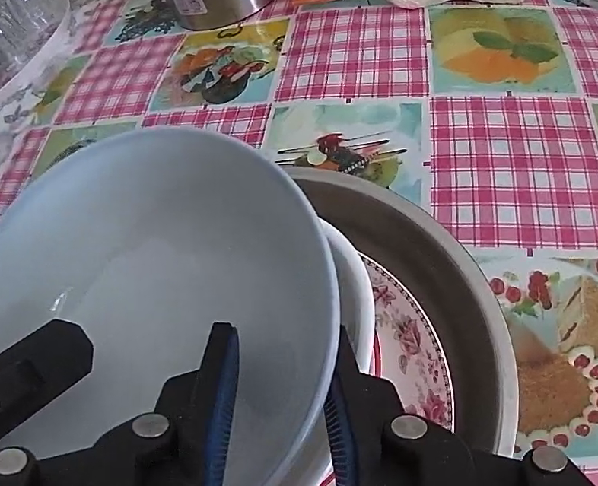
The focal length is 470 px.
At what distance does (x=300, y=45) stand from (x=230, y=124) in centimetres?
10.1

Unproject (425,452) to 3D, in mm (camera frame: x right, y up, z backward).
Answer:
(22, -36, -72)

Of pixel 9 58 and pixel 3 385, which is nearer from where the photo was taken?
pixel 3 385

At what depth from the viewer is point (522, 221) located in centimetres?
26.2

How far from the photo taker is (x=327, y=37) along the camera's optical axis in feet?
1.259

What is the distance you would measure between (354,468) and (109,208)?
11.0 centimetres

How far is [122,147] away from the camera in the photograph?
0.431ft

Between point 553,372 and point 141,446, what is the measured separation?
22.3 cm

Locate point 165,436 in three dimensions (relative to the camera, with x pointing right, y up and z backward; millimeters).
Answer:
(-23, -34, -74)

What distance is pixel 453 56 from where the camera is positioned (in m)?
0.336

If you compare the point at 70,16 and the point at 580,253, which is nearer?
the point at 580,253

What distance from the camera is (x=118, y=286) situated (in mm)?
148

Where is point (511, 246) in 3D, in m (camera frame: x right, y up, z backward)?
(0.126, -0.004, -0.257)

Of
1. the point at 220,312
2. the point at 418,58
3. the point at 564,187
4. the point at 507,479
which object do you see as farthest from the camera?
the point at 418,58

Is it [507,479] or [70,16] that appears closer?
[507,479]

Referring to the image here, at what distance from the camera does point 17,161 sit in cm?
42.3

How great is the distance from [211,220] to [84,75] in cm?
42.8

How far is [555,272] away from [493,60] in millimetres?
180

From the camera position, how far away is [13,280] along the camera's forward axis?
13.4cm

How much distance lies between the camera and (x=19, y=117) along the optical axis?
0.467 m

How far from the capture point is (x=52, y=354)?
0.377 feet

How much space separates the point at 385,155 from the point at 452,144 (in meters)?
0.047

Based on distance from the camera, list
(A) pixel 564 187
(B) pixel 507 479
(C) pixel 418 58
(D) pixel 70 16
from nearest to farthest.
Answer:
(B) pixel 507 479, (A) pixel 564 187, (C) pixel 418 58, (D) pixel 70 16
